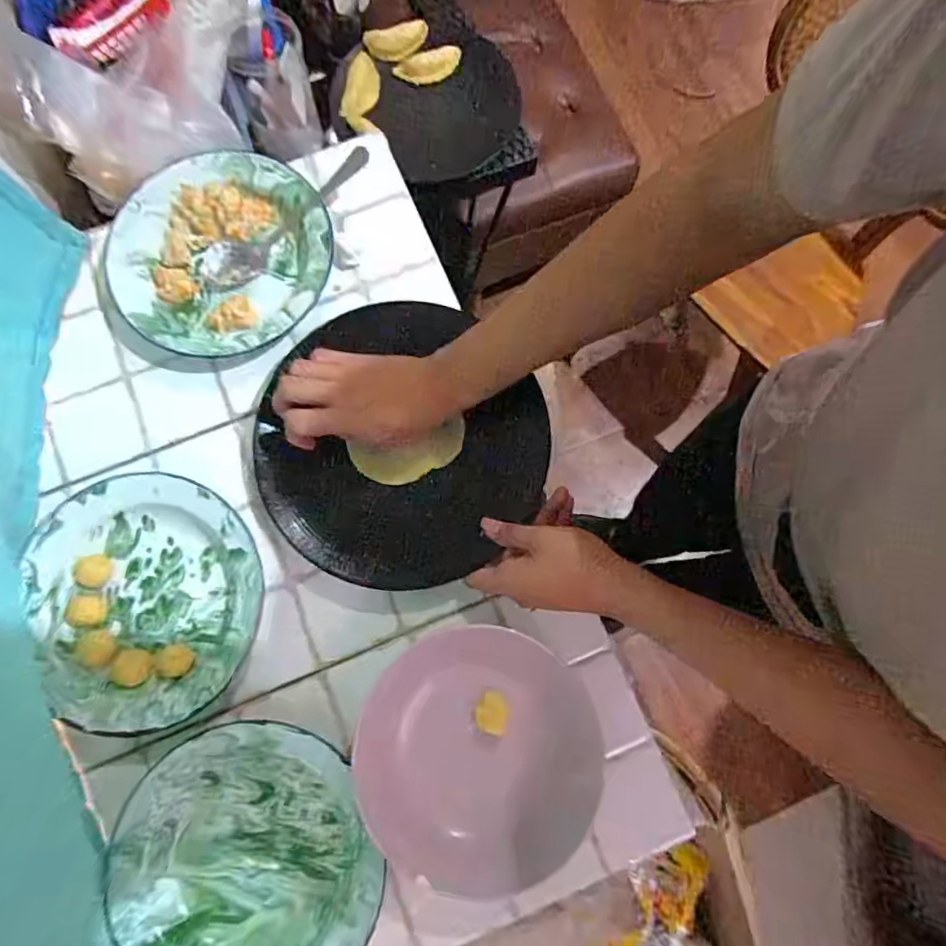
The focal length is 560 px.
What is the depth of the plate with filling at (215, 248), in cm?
54.8
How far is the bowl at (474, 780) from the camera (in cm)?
46.3
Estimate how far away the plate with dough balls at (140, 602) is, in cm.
49.2
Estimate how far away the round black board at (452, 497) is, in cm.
52.1
